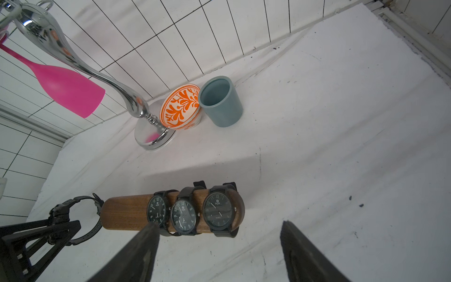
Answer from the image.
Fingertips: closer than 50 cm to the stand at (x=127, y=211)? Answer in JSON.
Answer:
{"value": true}
